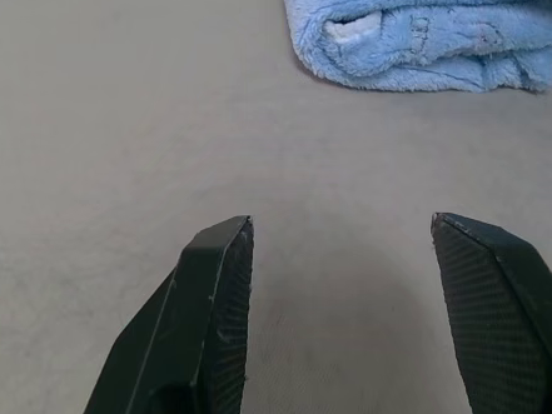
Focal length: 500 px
Between the spot at pixel (0, 287) and the spot at pixel (417, 19), the lens is nearest to the spot at pixel (0, 287).
Between the spot at pixel (309, 298) and the spot at pixel (394, 53), the lens is nearest to the spot at pixel (309, 298).
Along the camera's viewing axis, the spot at pixel (413, 30) is 194 mm out.
In this image, the depth of the spot at pixel (493, 71) is roughly 213 mm.
Looking through the camera, the spot at pixel (403, 110) is about 207 mm away.
distance from the spot at pixel (403, 110) to the spot at pixel (309, 298) is roughly 101 mm
